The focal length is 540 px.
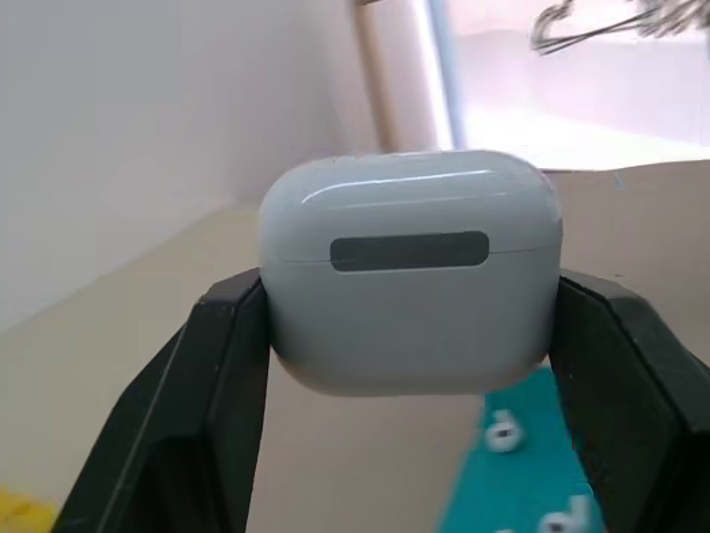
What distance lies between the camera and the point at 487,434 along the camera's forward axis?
30.9 cm

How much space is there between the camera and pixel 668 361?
0.216 feet

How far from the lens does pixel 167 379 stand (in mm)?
66

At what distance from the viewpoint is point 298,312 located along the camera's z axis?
90 millimetres

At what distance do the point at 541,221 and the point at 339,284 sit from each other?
1.31 inches

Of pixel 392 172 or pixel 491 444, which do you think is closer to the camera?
pixel 392 172

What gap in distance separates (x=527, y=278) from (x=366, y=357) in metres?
0.03

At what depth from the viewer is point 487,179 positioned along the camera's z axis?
8.2cm

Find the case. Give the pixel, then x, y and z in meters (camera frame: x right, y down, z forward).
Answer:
[409,270], at (0.009, 0.001, 0.086)

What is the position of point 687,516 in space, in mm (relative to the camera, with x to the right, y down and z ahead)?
(42, 32, 66)

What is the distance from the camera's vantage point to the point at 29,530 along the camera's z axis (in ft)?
0.78

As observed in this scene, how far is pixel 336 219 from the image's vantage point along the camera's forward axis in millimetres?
84

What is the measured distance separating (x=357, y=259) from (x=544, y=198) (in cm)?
3.1

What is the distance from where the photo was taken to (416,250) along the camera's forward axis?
85 millimetres

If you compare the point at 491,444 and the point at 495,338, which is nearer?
the point at 495,338

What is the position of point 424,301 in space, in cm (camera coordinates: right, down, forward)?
(1.1, 0.6, 8.7)

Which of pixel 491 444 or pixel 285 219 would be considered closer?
pixel 285 219

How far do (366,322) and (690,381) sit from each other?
1.84 inches
